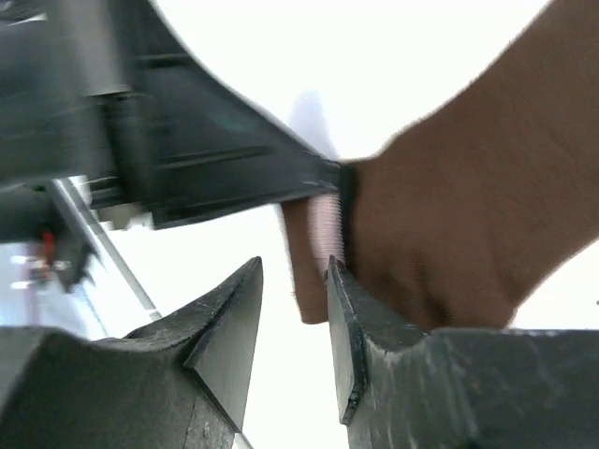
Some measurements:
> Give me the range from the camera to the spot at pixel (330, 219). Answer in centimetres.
17.8
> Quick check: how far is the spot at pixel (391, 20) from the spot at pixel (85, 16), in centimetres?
12.9
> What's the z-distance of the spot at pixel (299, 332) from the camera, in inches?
8.5
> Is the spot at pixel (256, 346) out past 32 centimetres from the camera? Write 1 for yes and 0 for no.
0
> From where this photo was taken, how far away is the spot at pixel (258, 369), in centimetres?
23.8
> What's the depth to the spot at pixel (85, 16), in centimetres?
11.3
